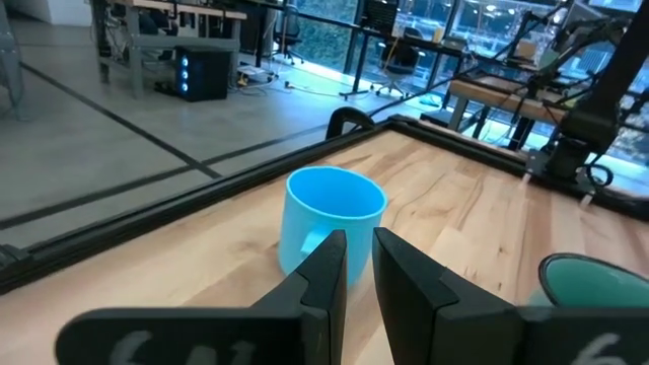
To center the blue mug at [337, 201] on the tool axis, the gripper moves 0.002 m to the left and 0.070 m down.
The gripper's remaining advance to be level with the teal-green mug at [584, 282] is 0.109 m.
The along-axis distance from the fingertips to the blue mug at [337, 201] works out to 0.204 m.
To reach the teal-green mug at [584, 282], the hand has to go right.
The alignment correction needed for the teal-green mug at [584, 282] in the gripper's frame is 0.182 m to the right and 0.096 m down.
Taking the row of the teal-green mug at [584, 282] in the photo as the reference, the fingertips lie above it.
